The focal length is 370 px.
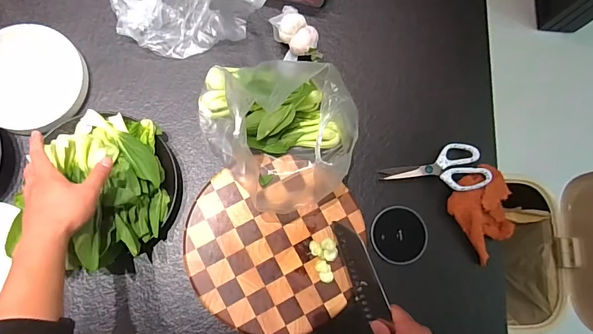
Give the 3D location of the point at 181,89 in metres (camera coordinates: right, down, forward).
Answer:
(-0.223, -0.149, 0.711)

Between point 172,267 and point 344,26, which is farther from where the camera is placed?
point 344,26

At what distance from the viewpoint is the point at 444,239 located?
0.721 meters

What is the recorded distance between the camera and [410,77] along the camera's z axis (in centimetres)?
77.0

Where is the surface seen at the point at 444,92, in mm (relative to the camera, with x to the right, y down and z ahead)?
(290, -144, 761)

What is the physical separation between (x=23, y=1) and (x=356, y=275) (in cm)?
80.2

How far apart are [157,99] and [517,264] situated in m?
0.956

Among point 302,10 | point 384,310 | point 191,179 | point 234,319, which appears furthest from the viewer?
point 302,10

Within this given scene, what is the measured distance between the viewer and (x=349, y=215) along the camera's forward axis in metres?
0.685

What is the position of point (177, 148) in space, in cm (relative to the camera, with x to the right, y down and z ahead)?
(-22.5, -3.4, 68.6)

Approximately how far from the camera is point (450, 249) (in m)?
0.717

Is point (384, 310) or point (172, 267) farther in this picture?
point (172, 267)

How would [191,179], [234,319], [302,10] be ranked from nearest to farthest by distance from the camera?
[234,319], [191,179], [302,10]

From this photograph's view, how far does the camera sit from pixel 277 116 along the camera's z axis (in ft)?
2.172

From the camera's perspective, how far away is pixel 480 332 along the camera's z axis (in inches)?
27.17

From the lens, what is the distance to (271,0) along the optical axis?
77.0cm

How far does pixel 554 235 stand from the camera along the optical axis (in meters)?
0.895

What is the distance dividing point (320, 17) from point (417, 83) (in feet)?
0.780

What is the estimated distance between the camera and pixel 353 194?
0.716m

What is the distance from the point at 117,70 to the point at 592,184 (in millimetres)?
999

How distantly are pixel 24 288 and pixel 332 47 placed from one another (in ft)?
2.162

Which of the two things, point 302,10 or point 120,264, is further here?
point 302,10

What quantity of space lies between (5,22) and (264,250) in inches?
25.73
